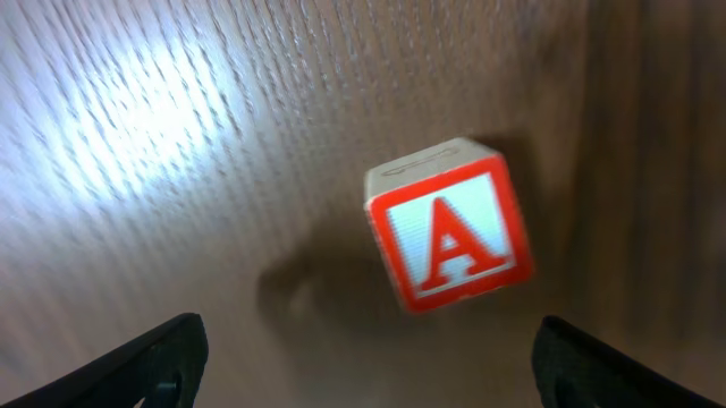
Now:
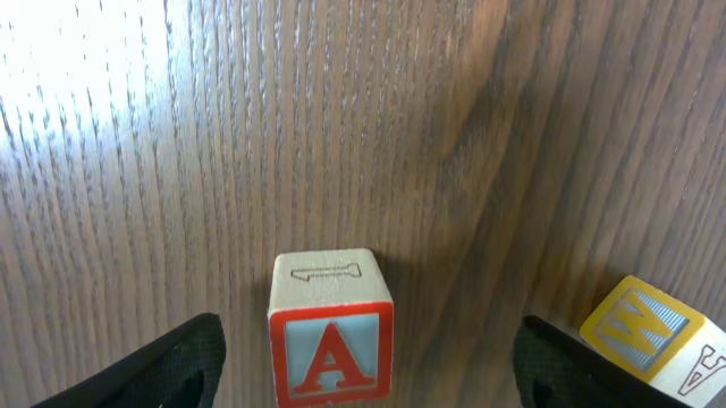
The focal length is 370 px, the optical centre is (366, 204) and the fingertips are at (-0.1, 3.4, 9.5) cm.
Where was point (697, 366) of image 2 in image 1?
out of view
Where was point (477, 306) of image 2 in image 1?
[616, 169]
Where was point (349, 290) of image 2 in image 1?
[449, 163]
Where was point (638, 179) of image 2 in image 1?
out of view
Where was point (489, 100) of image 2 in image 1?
out of view
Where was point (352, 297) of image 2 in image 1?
[453, 166]
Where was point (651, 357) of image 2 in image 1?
out of view
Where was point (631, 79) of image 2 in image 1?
out of view
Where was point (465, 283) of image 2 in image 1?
[591, 146]
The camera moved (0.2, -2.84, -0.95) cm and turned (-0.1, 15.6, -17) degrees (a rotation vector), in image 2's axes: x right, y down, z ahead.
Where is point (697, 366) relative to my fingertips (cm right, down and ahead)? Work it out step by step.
Same point in image 1: out of view, so can't triangulate
Depth by eye ≈ 11.6 cm
Right of the camera = (x − centre x) × depth ÷ focal length = (697 − 366) × 11.6 ÷ 370 = 10.4 cm
Down from the camera = (y − centre y) × depth ÷ focal length = (366 − 204) × 11.6 ÷ 370 = 5.1 cm
Offset = (right, down, depth) − fingertips = (10.4, 5.1, 11.6) − (-0.1, 3.4, 9.5) = (10.5, 1.7, 2.1) cm
Would the fingertips close on that exact spot? no
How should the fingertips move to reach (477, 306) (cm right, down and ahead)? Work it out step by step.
Same point in image 1: (616, 169)
Lens distortion: small
With the camera's turn undone = (616, 169) rotated by (0.1, -15.6, 17) degrees = (490, 224)
Disparity in y = 224 − 306 = -82 px
Pixels from centre = 224 − 204 = 20 px
Depth = (focal length × move down − pixels from centre × move ahead) ÷ disparity = (370 × (-2.84) − 20 × (-0.95)) ÷ (-82) = (-1050.8 − (-19)) ÷ (-82) = -1031.8 ÷ (-82) = 12.6 cm
Right of the camera = (x − centre x) × depth ÷ focal length = (477 − 366) × 12.6 ÷ 370 = 3.8 cm
Down from the camera = (y − centre y) × depth ÷ focal length = (306 − 204) × 12.6 ÷ 370 = 3.5 cm
Offset = (right, down, depth) − fingertips = (3.8, 3.5, 12.6) − (-0.1, 3.4, 9.5) = (3.9, 0.1, 3.1) cm
Would the fingertips close on that exact spot? no
